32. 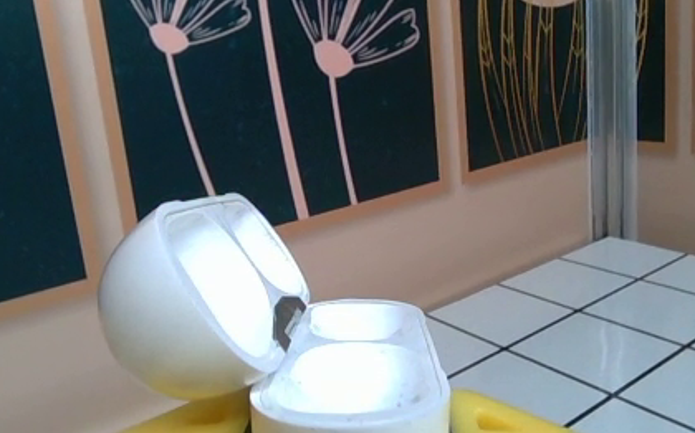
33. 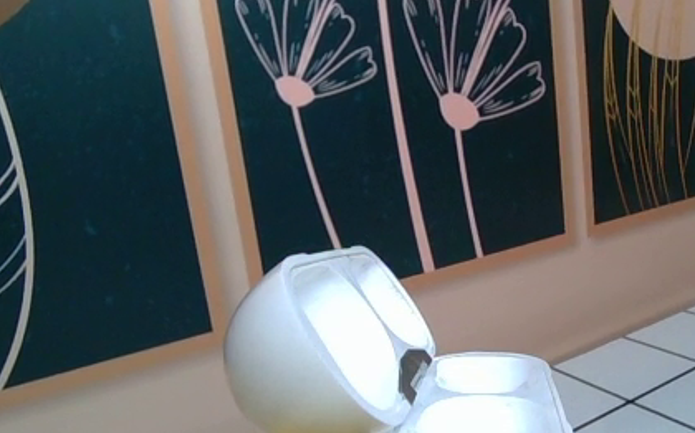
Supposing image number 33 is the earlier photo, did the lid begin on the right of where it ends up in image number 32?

Yes.

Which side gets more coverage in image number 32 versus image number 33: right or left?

Right.

